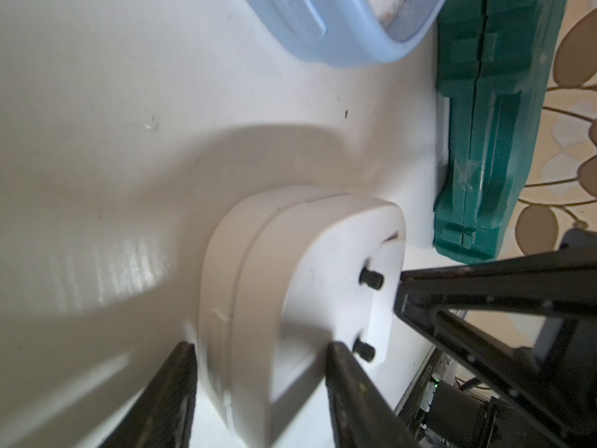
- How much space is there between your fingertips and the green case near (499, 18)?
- 23.6 cm
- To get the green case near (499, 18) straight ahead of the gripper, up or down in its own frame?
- up
